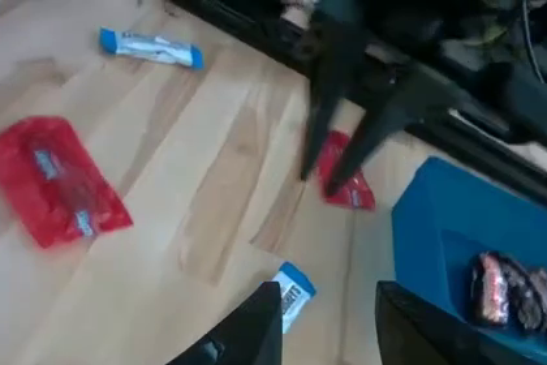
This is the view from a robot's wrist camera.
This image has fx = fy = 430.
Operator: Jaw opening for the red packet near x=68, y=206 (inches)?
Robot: approximately 2.5 inches
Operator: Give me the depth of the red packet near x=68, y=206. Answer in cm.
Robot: approximately 27.5 centimetres
